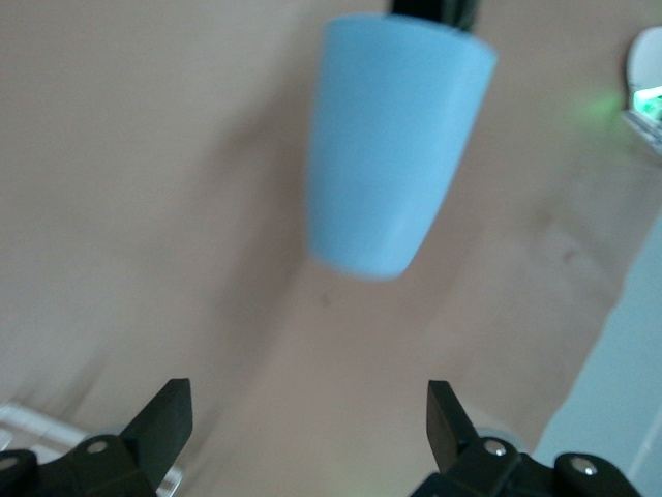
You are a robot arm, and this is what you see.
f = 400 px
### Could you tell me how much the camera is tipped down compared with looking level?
71 degrees

